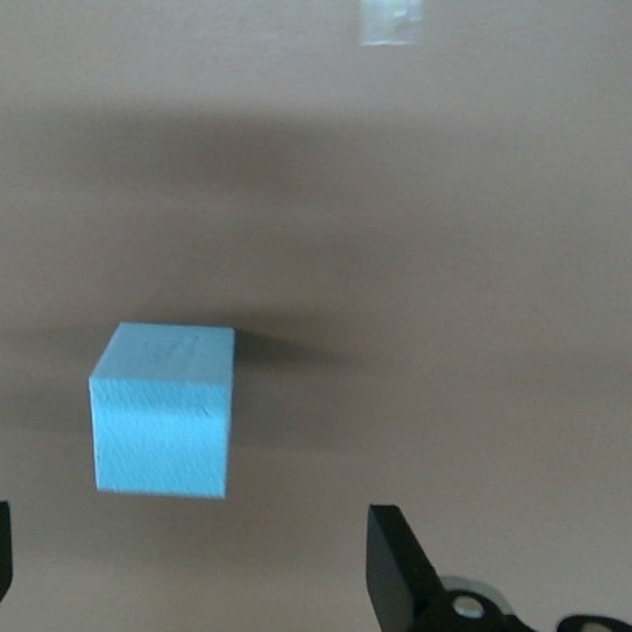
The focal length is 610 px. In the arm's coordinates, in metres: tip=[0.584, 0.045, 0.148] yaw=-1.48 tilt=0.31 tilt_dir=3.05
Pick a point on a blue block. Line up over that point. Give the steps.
Blue block: at (164, 409)
Spot straight below the gripper: (226, 293)
Gap right in the image ~ -0.021 m
Gap up in the image ~ -0.019 m
Image right, in the arm's axes = (cos(yaw), sin(yaw)) = (cos(-1.48), sin(-1.48)) = (0.091, -0.996)
Image up, in the arm's axes = (-sin(yaw), cos(yaw)) = (0.996, 0.091)
Move = gap right * image right + gap up * image up = -0.021 * (0.091, -0.996) + (-0.019) * (0.996, 0.091) = (-0.021, 0.019) m
Target = tip + move = (0.584, 0.045) + (-0.021, 0.019) = (0.563, 0.064) m
Length of the move = sqrt((-0.021)**2 + 0.019**2) = 0.028 m
Lined up already (within 0.02 m)? 0.028 >= 0.02, so no
